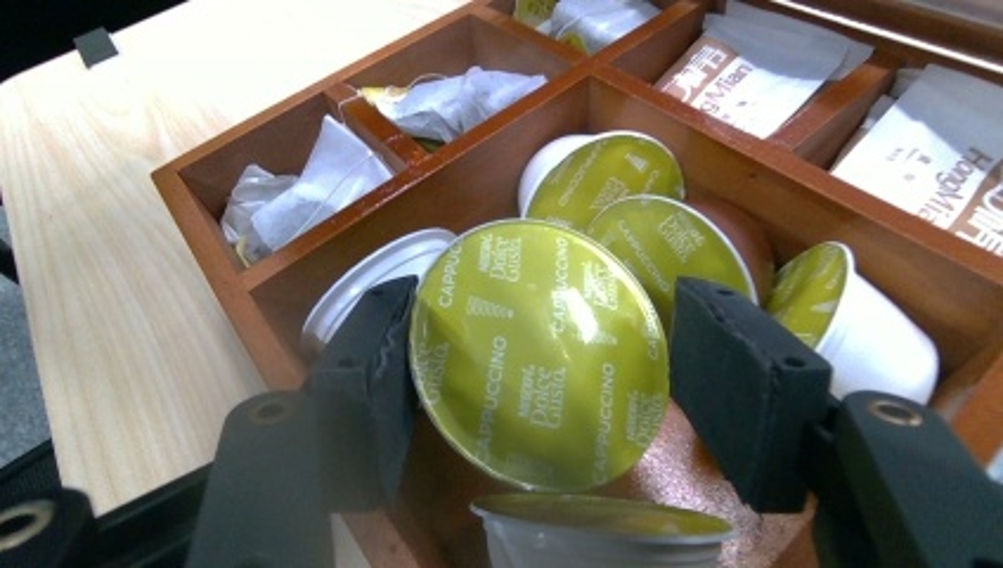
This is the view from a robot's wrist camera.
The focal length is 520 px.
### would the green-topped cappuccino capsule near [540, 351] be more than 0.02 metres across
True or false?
true

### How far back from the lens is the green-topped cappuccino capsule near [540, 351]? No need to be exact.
about 0.08 metres

